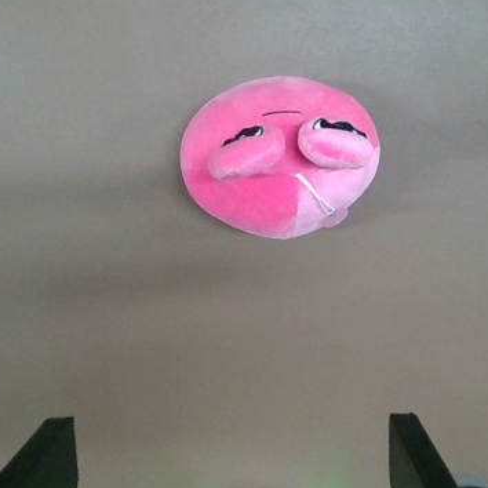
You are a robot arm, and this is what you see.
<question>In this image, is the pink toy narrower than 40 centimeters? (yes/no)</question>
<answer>Yes.</answer>
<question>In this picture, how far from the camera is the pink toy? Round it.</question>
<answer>40 centimeters.</answer>
